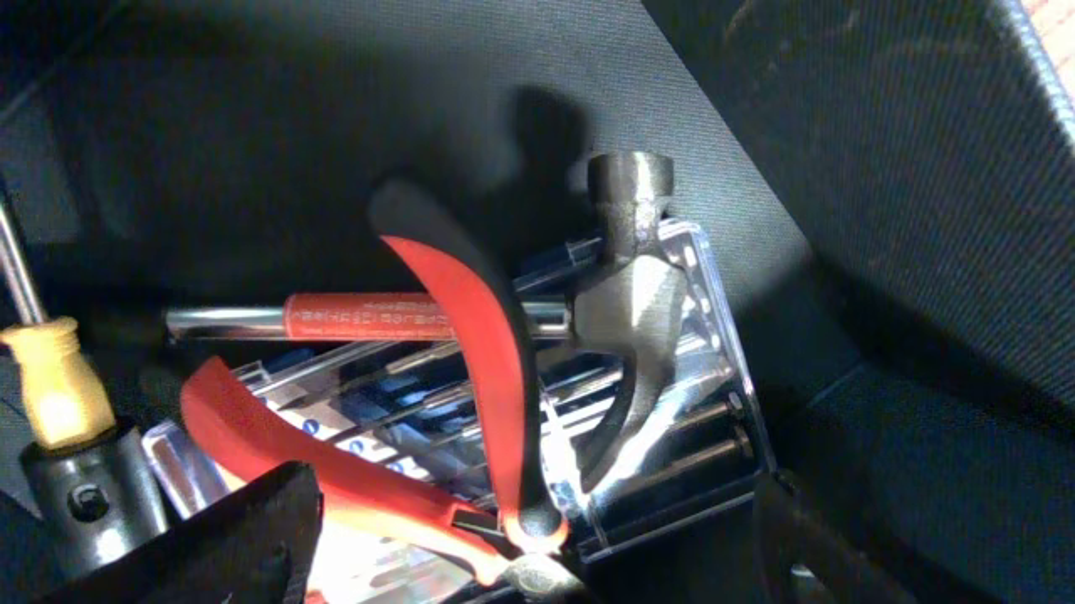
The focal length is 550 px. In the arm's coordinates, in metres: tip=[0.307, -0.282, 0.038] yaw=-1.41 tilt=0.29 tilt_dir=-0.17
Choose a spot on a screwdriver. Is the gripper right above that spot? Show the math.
Screwdriver: pixel (84, 460)
Spot straight below the gripper: (532, 475)
Error right in the picture ~ -0.083 m
Error up in the picture ~ 0.003 m
Picture right, in the arm's axes = (cos(yaw), sin(yaw)) = (cos(-1.41), sin(-1.41)) = (0.160, -0.987)
Picture up, in the arm's axes = (-sin(yaw), cos(yaw)) = (0.987, 0.160)
Move = error right * picture right + error up * picture up = -0.083 * (0.160, -0.987) + 0.003 * (0.987, 0.160) = (-0.010, 0.082) m
Goal = tip + move = (0.307, -0.282) + (-0.010, 0.082) = (0.297, -0.200) m
Length of the move = sqrt((-0.010)**2 + 0.082**2) = 0.083 m
Lined up (within 0.02 m)? 0.083 >= 0.02, so no
